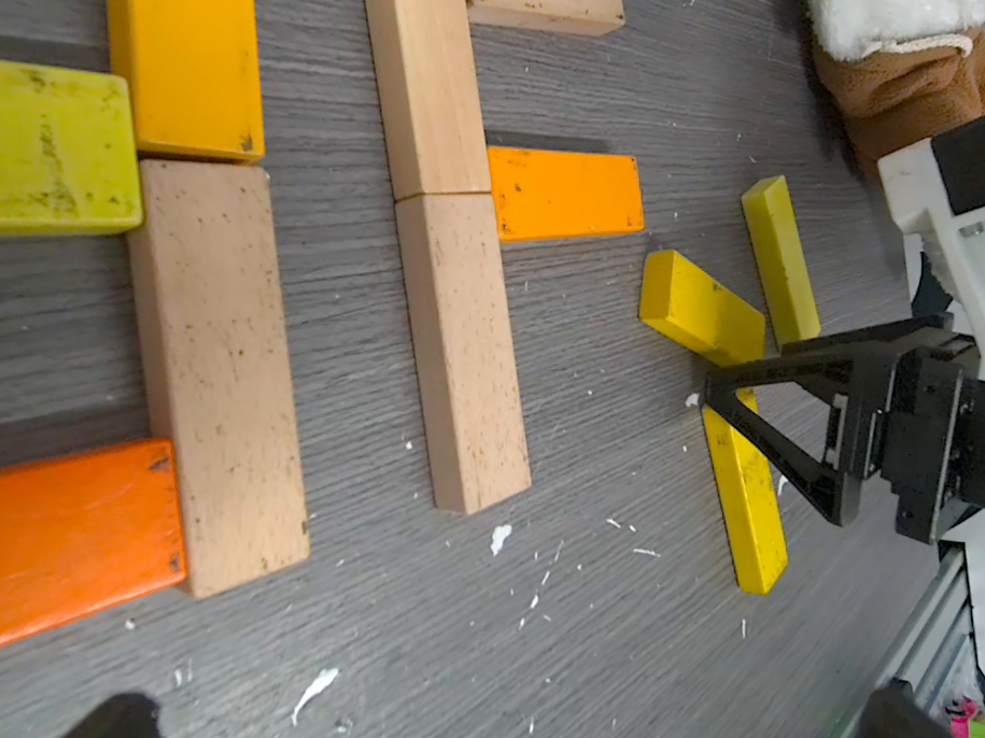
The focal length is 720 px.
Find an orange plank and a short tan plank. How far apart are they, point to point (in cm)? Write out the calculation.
Orange plank: pixel (560, 195), depth ≈ 25.8 cm
Short tan plank: pixel (208, 293), depth ≈ 16.0 cm
Gap in the image plane ≈ 9.6 cm
Depth gap = 25.8 - 16.0 = 9.8 cm
Straight-line distance = sqrt(gap in the image plane^2 + depth gap^2) = sqrt(9.6^2 + 9.8^2) = 13.7 cm
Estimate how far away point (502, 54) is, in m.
0.262
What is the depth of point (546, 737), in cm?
25.4
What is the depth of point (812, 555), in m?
0.431
